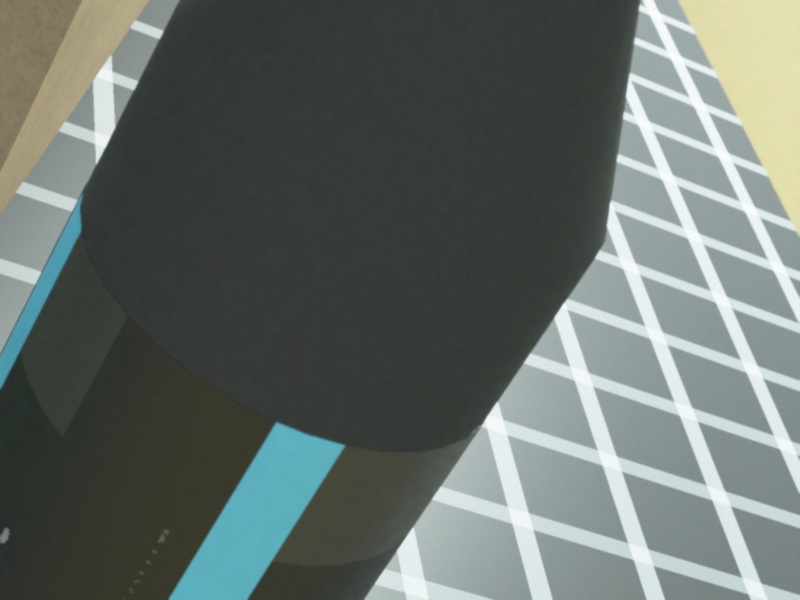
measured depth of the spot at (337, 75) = 28.0 centimeters
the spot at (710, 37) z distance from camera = 352.8 centimeters
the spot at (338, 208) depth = 28.1 centimeters
